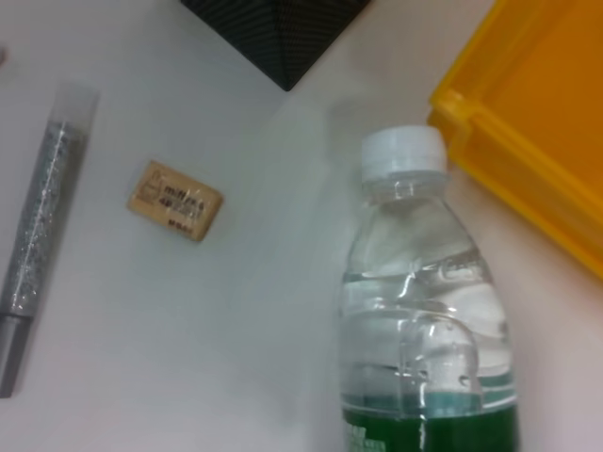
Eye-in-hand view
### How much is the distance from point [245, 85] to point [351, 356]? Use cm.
about 12.4 cm

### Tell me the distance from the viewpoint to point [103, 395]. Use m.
about 0.225 m

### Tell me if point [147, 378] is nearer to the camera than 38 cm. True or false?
true

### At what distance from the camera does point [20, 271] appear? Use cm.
about 22.4 cm

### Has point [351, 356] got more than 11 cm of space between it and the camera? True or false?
true

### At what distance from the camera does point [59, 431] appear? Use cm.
about 22.3 cm

